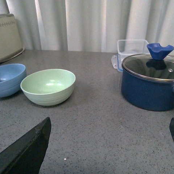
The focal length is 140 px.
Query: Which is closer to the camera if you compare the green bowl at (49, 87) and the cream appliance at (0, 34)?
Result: green bowl
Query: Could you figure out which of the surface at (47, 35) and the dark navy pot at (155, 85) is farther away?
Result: surface at (47, 35)
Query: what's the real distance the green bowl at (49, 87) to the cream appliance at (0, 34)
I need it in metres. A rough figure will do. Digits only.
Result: 0.39
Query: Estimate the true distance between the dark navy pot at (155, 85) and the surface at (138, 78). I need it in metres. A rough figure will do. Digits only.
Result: 0.04
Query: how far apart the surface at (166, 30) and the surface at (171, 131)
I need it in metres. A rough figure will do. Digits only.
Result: 0.70
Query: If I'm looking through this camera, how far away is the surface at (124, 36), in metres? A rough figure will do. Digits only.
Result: 0.72
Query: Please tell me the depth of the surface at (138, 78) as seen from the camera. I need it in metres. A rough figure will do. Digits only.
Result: 0.31
